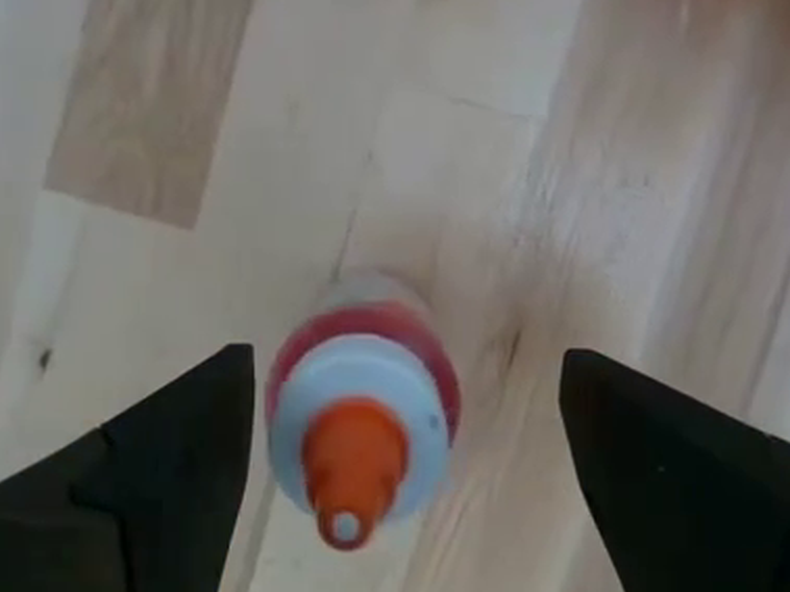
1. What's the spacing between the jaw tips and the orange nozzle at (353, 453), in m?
0.021
